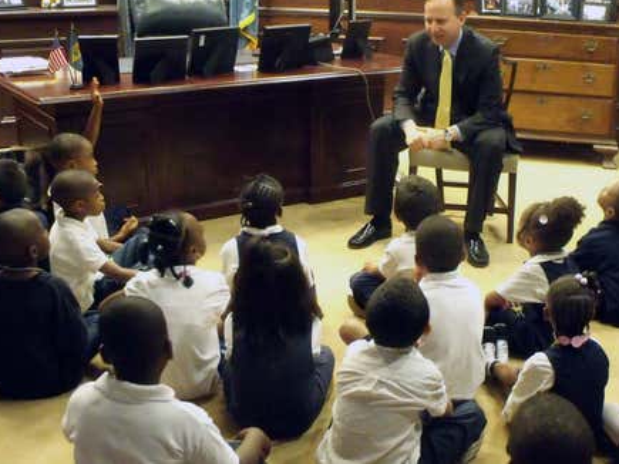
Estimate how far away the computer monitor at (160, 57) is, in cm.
420.7
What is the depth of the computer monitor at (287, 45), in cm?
463.3
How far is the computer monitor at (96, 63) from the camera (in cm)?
407.0
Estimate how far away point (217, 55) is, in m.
4.434
